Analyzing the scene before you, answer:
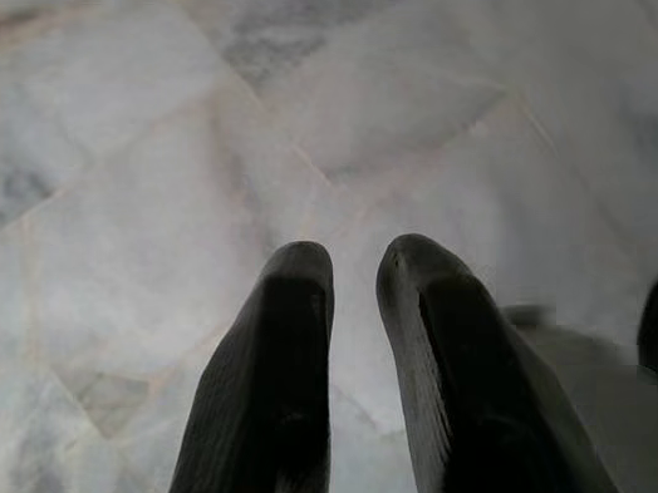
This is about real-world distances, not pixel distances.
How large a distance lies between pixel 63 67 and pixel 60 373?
0.45 metres

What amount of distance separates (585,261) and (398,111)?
29.7 cm

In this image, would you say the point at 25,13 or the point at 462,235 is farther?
the point at 25,13

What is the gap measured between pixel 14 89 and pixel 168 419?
0.55m

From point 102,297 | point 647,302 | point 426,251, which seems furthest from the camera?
point 102,297

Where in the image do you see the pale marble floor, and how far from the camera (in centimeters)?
(163, 111), 69.4 centimeters

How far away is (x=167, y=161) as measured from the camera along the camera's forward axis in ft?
2.27

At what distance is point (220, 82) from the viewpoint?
681 mm

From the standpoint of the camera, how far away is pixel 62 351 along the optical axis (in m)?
0.72

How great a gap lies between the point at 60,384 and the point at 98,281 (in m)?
0.16

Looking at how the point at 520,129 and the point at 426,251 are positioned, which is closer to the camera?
the point at 426,251

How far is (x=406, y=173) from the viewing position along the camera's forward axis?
25.70 inches

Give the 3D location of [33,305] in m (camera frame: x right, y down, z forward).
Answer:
(-0.421, 0.084, 0.723)

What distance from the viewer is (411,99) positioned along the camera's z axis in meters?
0.65

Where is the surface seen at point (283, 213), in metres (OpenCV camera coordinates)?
(-0.060, -0.043, 0.673)

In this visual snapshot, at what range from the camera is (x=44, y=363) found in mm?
722

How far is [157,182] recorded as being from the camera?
0.69m

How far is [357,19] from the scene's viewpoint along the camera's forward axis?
0.66 meters
